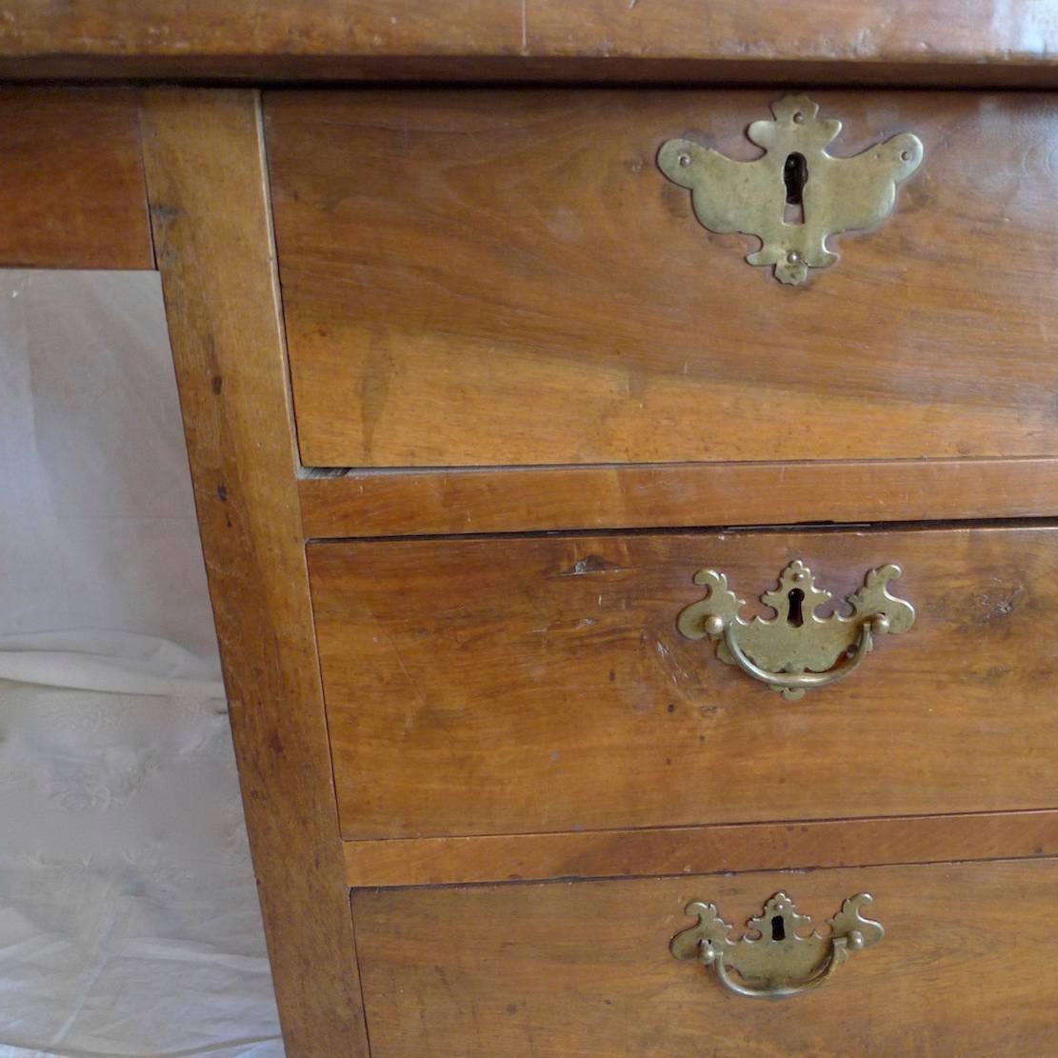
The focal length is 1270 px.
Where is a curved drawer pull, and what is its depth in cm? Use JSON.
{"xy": [795, 627], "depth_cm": 49.8}
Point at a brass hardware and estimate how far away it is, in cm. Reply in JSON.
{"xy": [792, 188], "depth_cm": 45.4}
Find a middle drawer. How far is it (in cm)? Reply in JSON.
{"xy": [721, 743], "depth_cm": 51.8}
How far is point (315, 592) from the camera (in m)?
0.484
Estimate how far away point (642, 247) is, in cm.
45.2
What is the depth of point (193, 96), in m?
0.431
